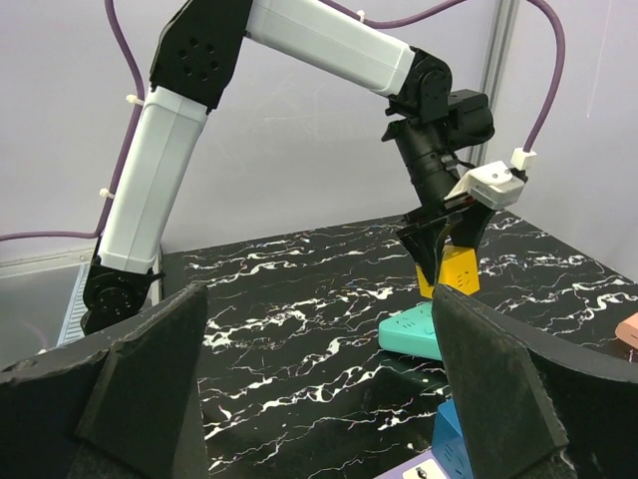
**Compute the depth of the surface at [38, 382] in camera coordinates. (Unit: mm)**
62 mm

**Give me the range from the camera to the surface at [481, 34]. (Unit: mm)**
786 mm

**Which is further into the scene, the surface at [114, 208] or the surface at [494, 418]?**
the surface at [114, 208]

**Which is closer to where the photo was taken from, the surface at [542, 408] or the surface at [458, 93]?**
the surface at [542, 408]

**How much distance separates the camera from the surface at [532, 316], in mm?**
569 mm

